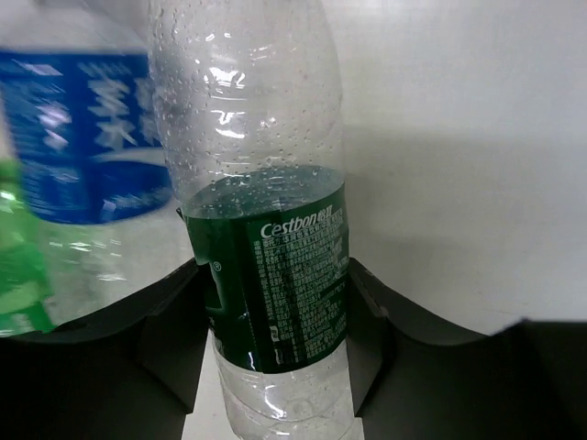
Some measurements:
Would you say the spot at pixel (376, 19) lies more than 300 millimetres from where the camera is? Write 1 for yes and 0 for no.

0

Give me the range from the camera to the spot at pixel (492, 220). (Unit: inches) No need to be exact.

about 7 inches

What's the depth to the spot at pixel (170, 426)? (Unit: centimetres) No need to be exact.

about 10 centimetres

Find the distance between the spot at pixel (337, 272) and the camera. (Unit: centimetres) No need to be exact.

about 12 centimetres

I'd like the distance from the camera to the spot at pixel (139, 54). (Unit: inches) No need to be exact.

about 6 inches

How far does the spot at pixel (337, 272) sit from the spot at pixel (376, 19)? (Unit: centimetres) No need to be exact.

about 11 centimetres

